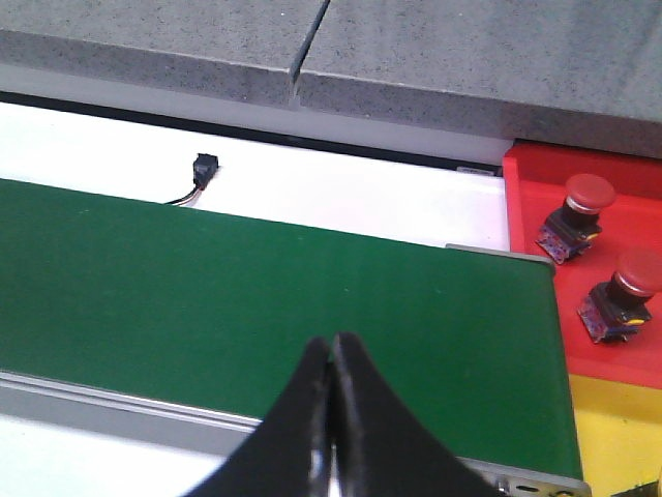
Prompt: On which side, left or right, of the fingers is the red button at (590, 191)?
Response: right

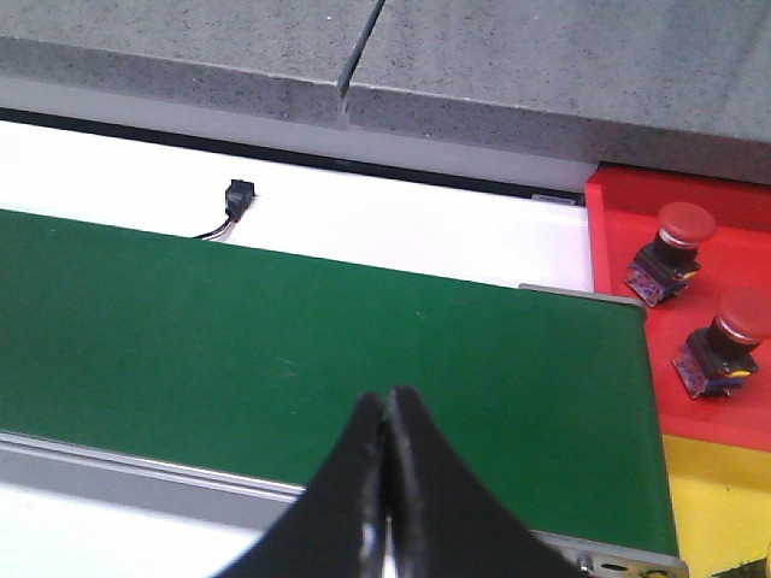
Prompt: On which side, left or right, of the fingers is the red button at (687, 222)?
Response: right

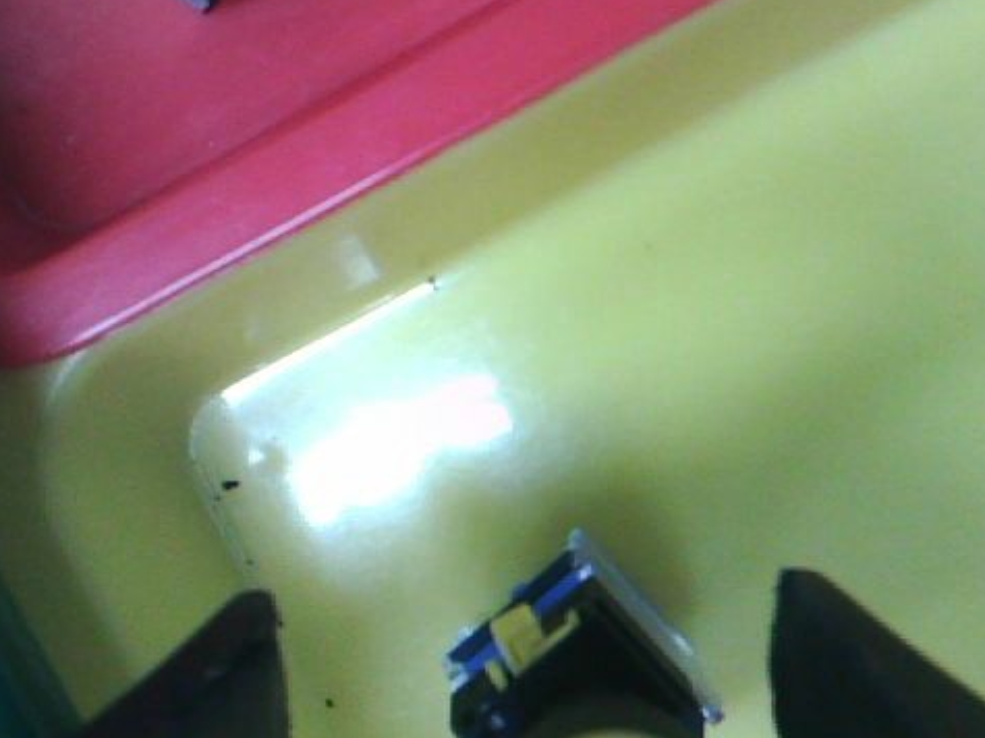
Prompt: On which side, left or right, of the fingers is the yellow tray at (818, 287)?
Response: right

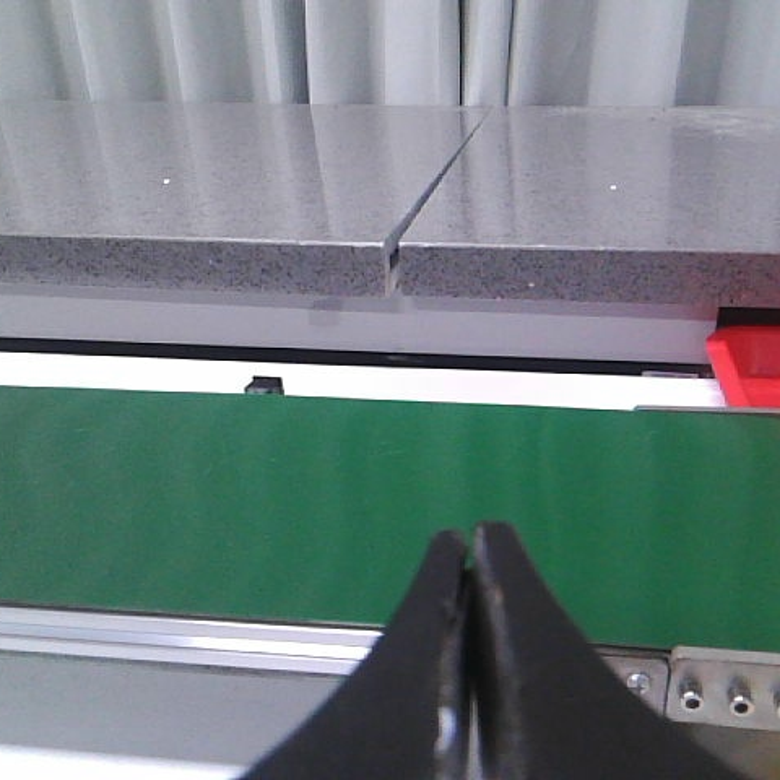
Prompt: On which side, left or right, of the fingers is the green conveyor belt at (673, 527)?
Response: right

